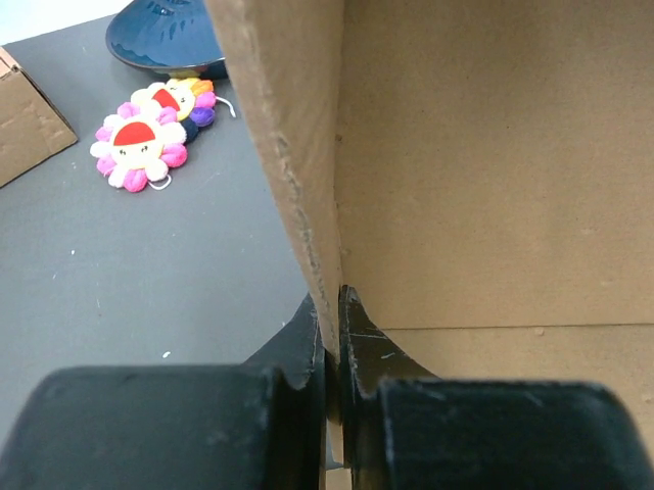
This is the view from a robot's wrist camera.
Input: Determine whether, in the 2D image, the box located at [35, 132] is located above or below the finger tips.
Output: Above.
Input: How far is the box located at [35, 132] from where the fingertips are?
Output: About 284 mm.
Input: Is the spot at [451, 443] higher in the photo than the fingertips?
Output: No.
